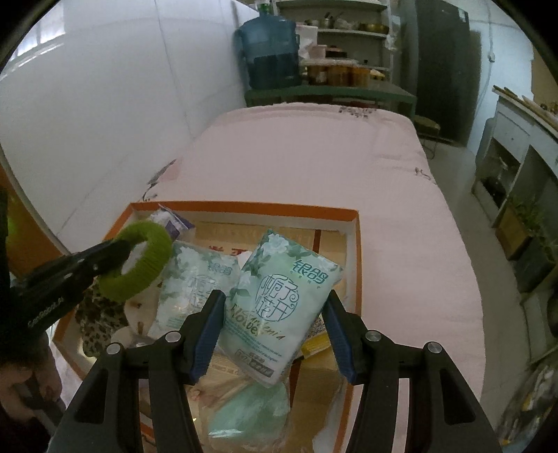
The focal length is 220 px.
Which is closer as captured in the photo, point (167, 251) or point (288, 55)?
point (167, 251)

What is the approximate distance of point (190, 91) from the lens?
47.3 centimetres

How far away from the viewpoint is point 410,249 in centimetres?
19.3

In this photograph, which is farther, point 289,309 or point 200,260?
point 200,260

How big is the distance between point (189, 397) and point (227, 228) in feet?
0.580

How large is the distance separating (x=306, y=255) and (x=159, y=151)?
1.506 ft

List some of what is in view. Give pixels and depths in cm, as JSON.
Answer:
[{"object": "pale green tissue pack", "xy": [282, 299], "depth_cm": 10.4}]

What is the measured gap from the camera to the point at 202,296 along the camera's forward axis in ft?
0.445

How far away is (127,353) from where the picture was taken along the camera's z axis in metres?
0.062

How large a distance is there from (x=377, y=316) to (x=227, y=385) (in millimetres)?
130

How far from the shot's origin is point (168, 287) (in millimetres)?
133

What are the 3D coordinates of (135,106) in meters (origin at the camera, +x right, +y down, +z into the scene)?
(-0.288, -0.268, 0.307)

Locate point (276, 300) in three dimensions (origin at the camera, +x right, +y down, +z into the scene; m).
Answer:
(0.000, 0.031, 0.105)

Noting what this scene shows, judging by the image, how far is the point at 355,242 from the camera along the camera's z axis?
182 mm

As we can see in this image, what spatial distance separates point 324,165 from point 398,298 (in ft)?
0.721

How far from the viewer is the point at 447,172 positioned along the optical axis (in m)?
1.147

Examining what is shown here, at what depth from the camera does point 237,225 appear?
0.237 m

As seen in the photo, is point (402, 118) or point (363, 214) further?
point (402, 118)
